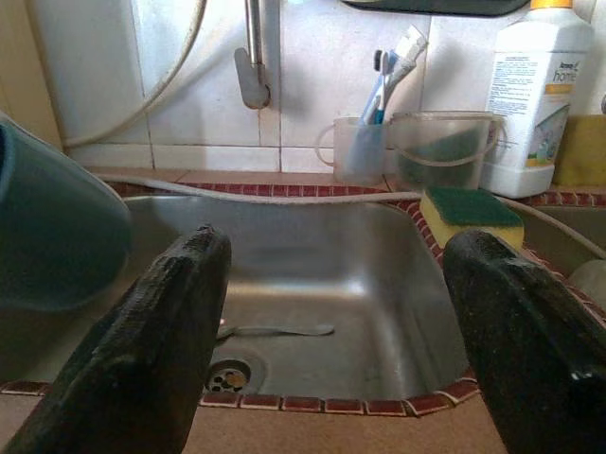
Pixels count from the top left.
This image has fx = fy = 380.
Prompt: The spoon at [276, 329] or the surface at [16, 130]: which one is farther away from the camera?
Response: the spoon at [276, 329]

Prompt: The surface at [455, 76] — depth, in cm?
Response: about 50.3 cm

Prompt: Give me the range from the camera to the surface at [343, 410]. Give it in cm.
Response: about 18.1 cm

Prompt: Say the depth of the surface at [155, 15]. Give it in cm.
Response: about 48.8 cm

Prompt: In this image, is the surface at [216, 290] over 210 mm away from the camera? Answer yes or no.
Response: no

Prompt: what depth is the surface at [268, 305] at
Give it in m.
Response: about 0.512 m

